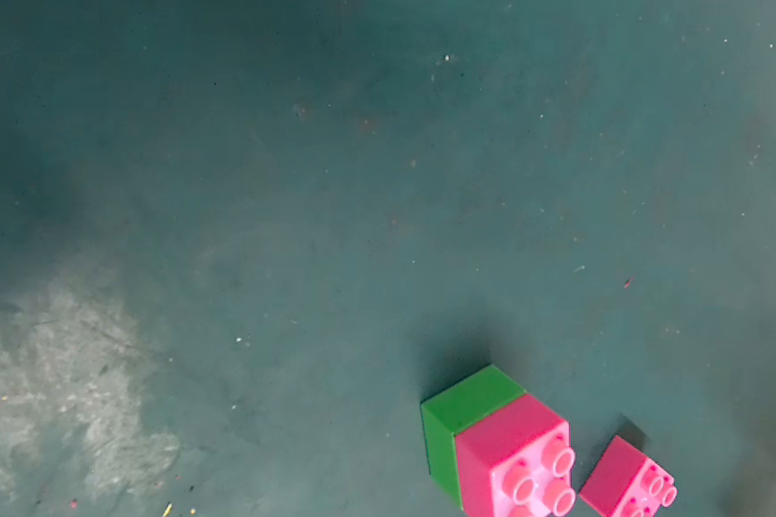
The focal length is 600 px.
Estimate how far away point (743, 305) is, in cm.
31.0
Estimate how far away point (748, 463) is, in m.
0.37
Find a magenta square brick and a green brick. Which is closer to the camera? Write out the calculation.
Magenta square brick: pixel (626, 492), depth ≈ 26.8 cm
Green brick: pixel (453, 410), depth ≈ 20.0 cm
Comparison: 20.0 < 26.8
Closer to the camera: green brick
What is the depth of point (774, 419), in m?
0.37
